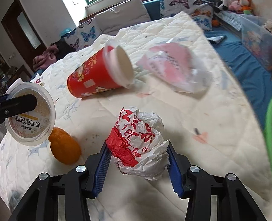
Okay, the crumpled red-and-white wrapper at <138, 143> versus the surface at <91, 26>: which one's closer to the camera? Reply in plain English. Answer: The crumpled red-and-white wrapper at <138, 143>, I think.
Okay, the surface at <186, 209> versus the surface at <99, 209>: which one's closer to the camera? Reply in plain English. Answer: The surface at <186, 209>, I think.
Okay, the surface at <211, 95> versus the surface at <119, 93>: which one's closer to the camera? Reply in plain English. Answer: The surface at <211, 95>, I think.
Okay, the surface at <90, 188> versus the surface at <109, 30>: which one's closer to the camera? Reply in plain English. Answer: The surface at <90, 188>, I think.
